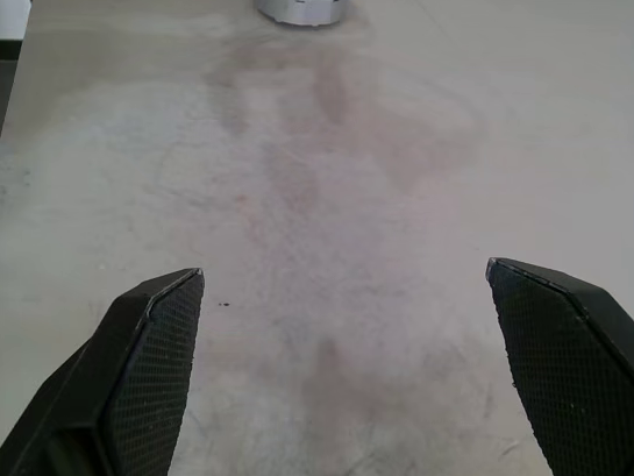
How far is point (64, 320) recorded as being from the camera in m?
0.205

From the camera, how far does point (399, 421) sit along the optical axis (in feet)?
0.636

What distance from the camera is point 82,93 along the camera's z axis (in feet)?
1.043

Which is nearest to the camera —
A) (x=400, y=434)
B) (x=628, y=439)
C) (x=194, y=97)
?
(x=628, y=439)

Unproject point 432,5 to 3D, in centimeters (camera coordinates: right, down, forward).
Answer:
(12.2, -24.6, 49.3)

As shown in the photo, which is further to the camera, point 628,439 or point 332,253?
point 332,253

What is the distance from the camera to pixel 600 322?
7.1cm

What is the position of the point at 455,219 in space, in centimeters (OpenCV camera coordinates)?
(8.3, -1.1, 28.0)

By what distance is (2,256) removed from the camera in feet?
0.732

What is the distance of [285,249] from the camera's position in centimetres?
24.9

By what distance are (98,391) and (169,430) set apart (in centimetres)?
2.1

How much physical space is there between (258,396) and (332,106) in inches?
8.88

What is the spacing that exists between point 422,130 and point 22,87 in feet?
0.929

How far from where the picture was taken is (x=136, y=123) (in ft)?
0.997

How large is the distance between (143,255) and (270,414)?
0.347 ft

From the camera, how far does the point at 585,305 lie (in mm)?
74

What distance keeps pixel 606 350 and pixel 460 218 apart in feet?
0.723

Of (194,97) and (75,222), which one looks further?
(194,97)

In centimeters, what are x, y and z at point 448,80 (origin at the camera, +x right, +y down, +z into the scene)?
(11.0, -13.1, 39.0)

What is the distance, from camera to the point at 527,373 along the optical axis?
0.087 m

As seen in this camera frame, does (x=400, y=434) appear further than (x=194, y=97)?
No

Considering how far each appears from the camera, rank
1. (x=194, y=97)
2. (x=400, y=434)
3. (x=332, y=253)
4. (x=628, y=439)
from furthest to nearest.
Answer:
1. (x=194, y=97)
2. (x=332, y=253)
3. (x=400, y=434)
4. (x=628, y=439)

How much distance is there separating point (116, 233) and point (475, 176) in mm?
226
